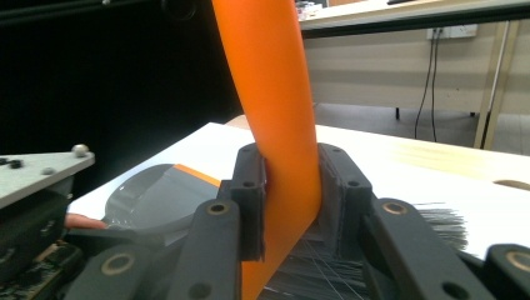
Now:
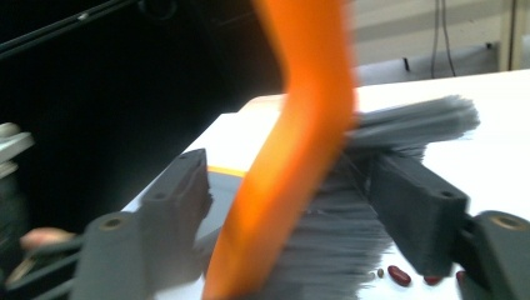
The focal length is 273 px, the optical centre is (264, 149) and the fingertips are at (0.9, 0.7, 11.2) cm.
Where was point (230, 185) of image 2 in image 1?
[198, 188]
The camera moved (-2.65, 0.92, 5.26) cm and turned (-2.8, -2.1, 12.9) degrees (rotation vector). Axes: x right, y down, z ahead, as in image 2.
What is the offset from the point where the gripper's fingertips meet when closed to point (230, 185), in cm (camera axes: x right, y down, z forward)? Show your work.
Match in image 1: (198, 188)
Lens distortion: small, but there's too little parallax to triangulate reliably
Depth ~ 36.6 cm
Right of the camera = (x - centre x) * depth / focal length = (230 - 264) * 36.6 / 273 = -4.6 cm
Down from the camera = (y - centre y) * depth / focal length = (185 - 149) * 36.6 / 273 = 4.8 cm
From the fingertips = (right, down, depth) - fingertips = (-4.6, 4.8, 36.6) - (0.9, 0.7, 11.2) = (-5.5, 4.1, 25.4) cm
Between the fingers? no
